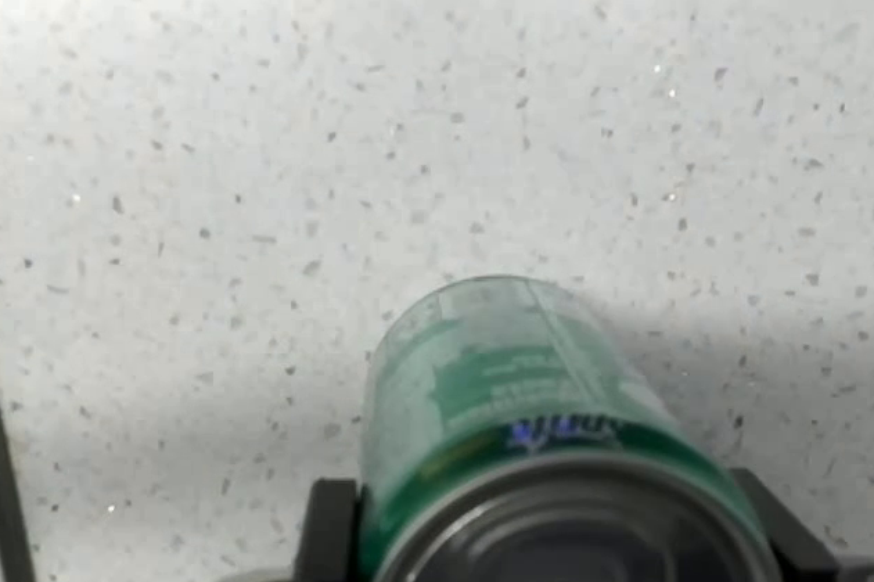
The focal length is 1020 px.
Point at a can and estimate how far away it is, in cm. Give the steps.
Location: (565, 553)
Opposite edges: (362, 515), (755, 515)
Size in the image = 755 − 362 = 393 px
True size ≈ 5.1 cm
Distance from the camera = focal length × true size / size in the image = 1020 × 5.1 / 393 = 13.2 cm
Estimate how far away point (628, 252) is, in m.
0.230
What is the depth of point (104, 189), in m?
0.227
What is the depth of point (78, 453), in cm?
24.3
